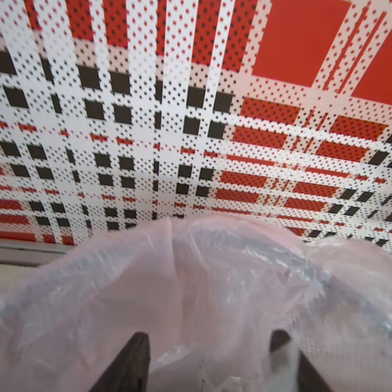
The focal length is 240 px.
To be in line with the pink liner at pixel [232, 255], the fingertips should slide 1.3 centimeters right.
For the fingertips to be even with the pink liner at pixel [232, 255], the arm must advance 4.5 centimeters.
